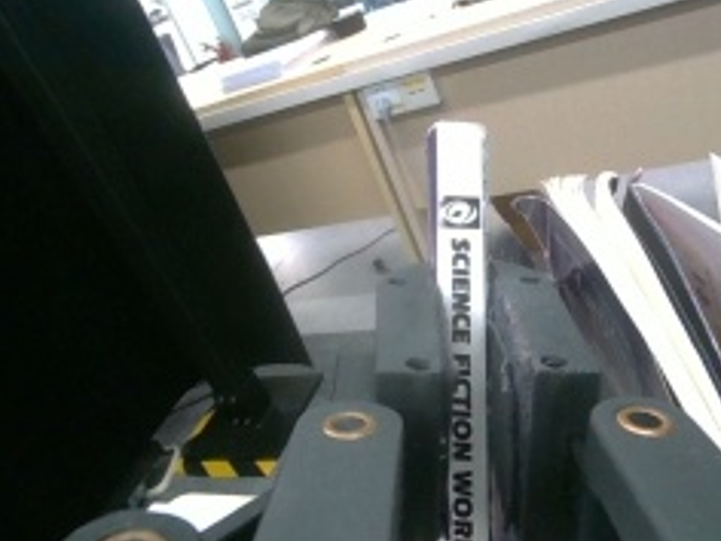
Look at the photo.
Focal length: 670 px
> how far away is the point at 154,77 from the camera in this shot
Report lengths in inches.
In camera coordinates, the point at 154,77 has a depth of 52.4 in.
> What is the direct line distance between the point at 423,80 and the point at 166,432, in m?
Measured in 3D, the distance from the point at 423,80 to the point at 166,432 is 1.072 m.
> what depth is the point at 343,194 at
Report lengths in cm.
The point at 343,194 appears at a camera distance of 176.2 cm.
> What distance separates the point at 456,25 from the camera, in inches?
The camera sees the point at 456,25 at a depth of 55.9 in.
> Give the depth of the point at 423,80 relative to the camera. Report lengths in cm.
The point at 423,80 lies at roughly 147.6 cm from the camera.
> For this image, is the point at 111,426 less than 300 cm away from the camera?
Yes.
